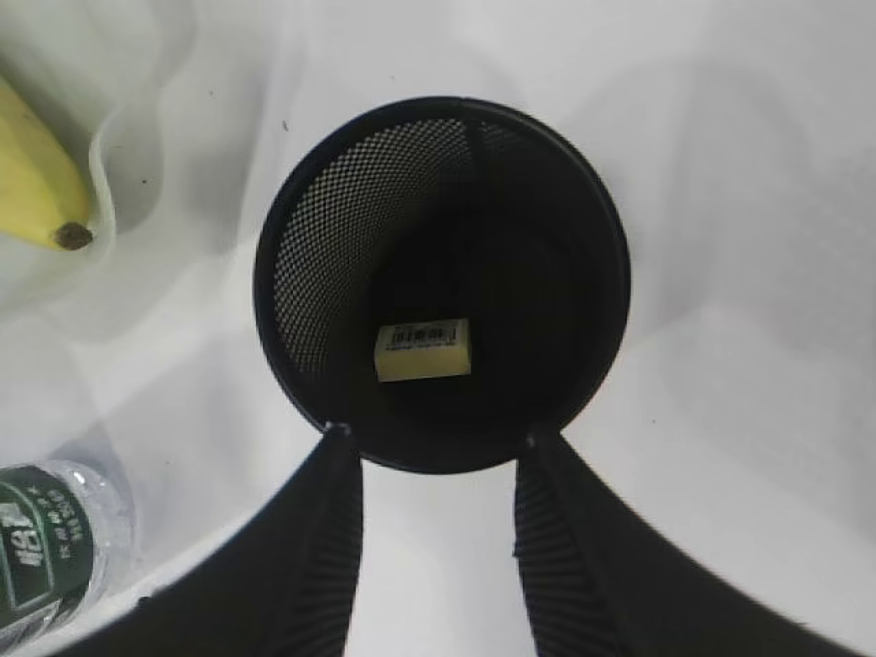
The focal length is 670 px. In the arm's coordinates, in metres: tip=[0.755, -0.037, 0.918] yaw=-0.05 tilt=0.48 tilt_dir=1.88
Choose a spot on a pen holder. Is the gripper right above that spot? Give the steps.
Pen holder: pixel (296, 226)
Where the gripper would land: (488, 379)
Error right in the picture ≈ -0.037 m
Error up in the picture ≈ 0.044 m
Picture right, in the arm's axes = (cos(yaw), sin(yaw)) = (cos(-0.05), sin(-0.05)) = (0.999, -0.050)
Picture up, in the arm's axes = (-sin(yaw), cos(yaw)) = (0.050, 0.999)
Move = error right × picture right + error up × picture up = -0.037 × (0.999, -0.050) + 0.044 × (0.050, 0.999) = (-0.035, 0.046) m
Goal = tip + move = (0.755, -0.037) + (-0.035, 0.046) = (0.720, 0.009) m
Length of the move = √((-0.035)² + 0.046²) = 0.058 m
Lined up (within 0.02 m)? 0.058 ≥ 0.02, so no
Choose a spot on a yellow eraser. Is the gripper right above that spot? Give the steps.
Yellow eraser: pixel (424, 349)
Where the gripper would land: (488, 379)
Error right in the picture ≈ -0.019 m
Error up in the picture ≈ 0.012 m
Picture right, in the arm's axes = (cos(yaw), sin(yaw)) = (cos(-0.05), sin(-0.05)) = (0.999, -0.050)
Picture up, in the arm's axes = (-sin(yaw), cos(yaw)) = (0.050, 0.999)
Move = error right × picture right + error up × picture up = -0.019 × (0.999, -0.050) + 0.012 × (0.050, 0.999) = (-0.018, 0.013) m
Goal = tip + move = (0.755, -0.037) + (-0.018, 0.013) = (0.737, -0.024) m
Length of the move = √((-0.018)² + 0.013²) = 0.022 m
Lined up (within 0.02 m)? 0.022 ≥ 0.02, so no
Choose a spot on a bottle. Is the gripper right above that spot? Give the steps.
Bottle: pixel (48, 549)
Where the gripper would land: (488, 379)
Error right in the picture ≈ -0.134 m
Error up in the picture ≈ -0.049 m
Picture right, in the arm's axes = (cos(yaw), sin(yaw)) = (cos(-0.05), sin(-0.05)) = (0.999, -0.050)
Picture up, in the arm's axes = (-sin(yaw), cos(yaw)) = (0.050, 0.999)
Move = error right × picture right + error up × picture up = -0.134 × (0.999, -0.050) + (-0.049) × (0.050, 0.999) = (-0.136, -0.042) m
Goal = tip + move = (0.755, -0.037) + (-0.136, -0.042) = (0.619, -0.079) m
Length of the move = √((-0.136)² + (-0.042)²) = 0.142 m
Lined up (within 0.02 m)? 0.142 ≥ 0.02, so no
